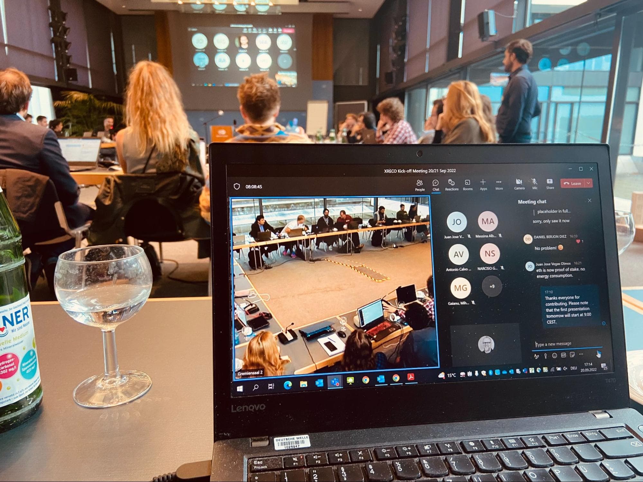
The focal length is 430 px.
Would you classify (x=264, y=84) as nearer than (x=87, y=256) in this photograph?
No

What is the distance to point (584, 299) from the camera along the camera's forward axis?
1.59 ft

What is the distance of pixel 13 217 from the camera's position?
516 mm

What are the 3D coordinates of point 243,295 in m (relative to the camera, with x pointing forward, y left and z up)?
(0.44, 0.08, -0.06)

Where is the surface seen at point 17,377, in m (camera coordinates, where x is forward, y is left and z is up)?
(0.43, 0.30, -0.14)

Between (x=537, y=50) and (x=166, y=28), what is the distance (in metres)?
6.74

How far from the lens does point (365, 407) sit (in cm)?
44

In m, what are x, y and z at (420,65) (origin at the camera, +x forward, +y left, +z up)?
(6.17, -1.42, 2.53)

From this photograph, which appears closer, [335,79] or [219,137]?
[219,137]

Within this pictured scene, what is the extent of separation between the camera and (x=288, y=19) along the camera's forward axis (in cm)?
764

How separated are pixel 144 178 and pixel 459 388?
189cm

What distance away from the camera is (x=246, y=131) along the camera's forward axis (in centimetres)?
196

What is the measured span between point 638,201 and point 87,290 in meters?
1.39

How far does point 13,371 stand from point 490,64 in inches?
188

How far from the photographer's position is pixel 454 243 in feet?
1.57

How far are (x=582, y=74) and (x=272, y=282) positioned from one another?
3363mm

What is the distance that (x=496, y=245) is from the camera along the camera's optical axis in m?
0.48

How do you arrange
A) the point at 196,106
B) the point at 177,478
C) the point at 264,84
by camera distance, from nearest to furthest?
1. the point at 177,478
2. the point at 264,84
3. the point at 196,106

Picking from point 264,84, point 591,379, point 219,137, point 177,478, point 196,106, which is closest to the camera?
point 177,478

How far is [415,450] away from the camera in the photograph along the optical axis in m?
0.40

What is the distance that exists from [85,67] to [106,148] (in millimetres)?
3964

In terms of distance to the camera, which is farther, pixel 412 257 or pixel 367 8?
pixel 367 8

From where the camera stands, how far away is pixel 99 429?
0.44 metres
